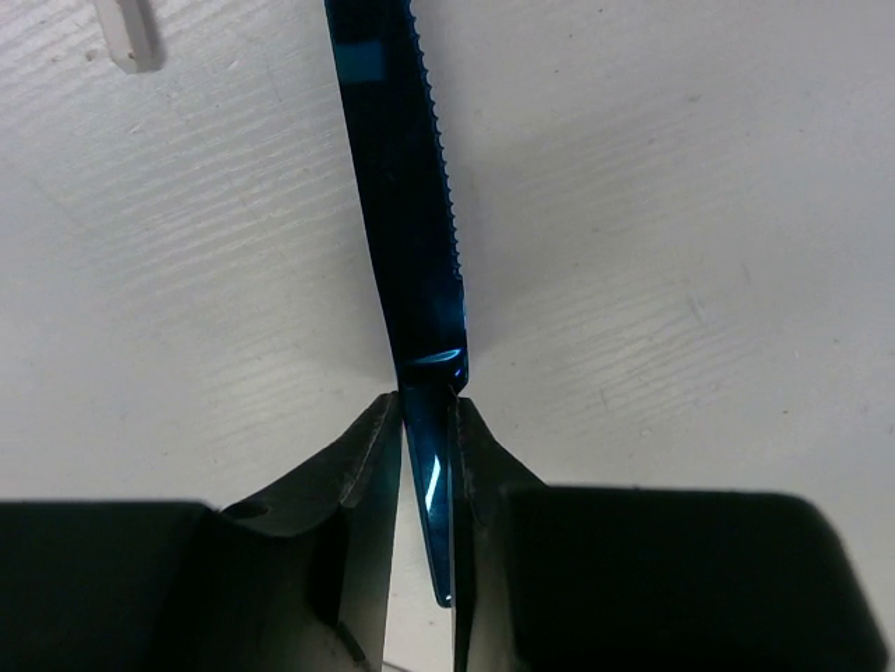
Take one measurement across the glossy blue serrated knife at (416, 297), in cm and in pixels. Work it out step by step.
True size ≈ 2.0 cm
Endpoints: (382, 304), (463, 289)
Size in pixels = √((463 - 382)² + (304 - 289)²) = 82 px
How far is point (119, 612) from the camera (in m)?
0.030
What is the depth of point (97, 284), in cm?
13.0
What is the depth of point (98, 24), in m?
0.102
